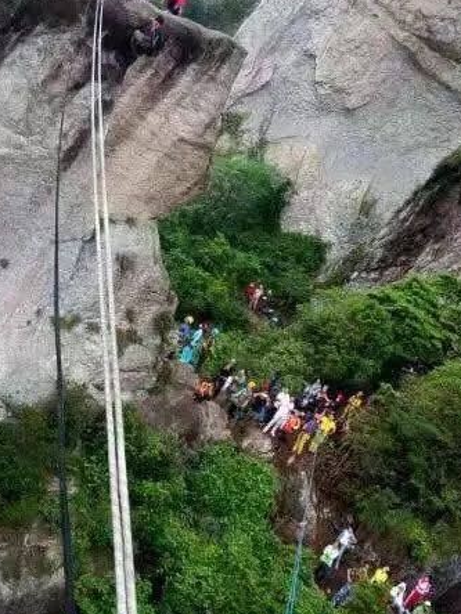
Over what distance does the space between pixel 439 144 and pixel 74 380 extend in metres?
14.4

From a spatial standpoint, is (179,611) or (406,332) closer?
(179,611)

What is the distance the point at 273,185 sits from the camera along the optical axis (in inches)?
887

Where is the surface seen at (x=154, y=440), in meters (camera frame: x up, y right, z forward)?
(-2.22, -1.27, 12.29)

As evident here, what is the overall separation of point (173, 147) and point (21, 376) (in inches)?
197

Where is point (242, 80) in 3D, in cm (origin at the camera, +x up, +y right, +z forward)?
(763, 38, 2573)

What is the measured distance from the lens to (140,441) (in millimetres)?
12271

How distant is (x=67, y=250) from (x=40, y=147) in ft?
5.73

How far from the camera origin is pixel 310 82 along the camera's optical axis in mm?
23834

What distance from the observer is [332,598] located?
13130 millimetres

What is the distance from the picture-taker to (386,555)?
14.3 meters

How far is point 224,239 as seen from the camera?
20.3 meters

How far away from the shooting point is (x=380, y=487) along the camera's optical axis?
14582mm

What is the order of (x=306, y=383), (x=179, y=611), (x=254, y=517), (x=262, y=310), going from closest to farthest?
1. (x=179, y=611)
2. (x=254, y=517)
3. (x=306, y=383)
4. (x=262, y=310)

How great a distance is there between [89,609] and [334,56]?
61.4ft

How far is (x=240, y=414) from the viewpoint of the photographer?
1447 centimetres

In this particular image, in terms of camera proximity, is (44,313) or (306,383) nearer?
(44,313)

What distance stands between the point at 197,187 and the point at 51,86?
139 inches

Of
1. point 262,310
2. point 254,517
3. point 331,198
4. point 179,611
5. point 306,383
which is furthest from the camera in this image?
point 331,198

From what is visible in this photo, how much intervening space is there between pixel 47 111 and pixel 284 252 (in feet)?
36.2

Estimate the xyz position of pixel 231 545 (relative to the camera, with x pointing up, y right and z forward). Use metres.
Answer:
(-3.77, 0.01, 11.68)

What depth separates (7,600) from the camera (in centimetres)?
999

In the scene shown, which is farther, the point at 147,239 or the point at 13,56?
the point at 147,239
